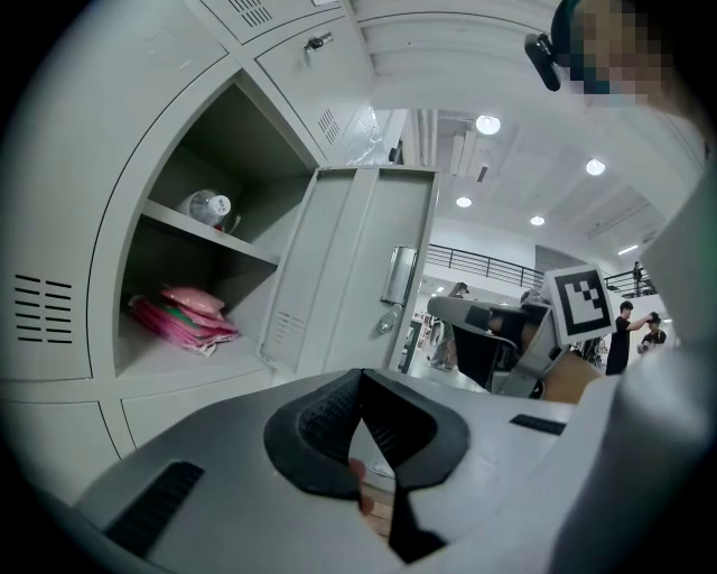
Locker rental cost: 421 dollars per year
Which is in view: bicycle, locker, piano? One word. Locker
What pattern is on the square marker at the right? It has a black-and-white blocky pattern with a white border.
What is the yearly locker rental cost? 421 dollars
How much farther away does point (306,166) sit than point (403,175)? 0.045 meters
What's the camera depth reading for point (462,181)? 3.938 meters
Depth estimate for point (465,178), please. 3.815 meters
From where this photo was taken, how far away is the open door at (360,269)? 0.267 meters
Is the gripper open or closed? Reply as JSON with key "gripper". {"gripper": "closed"}
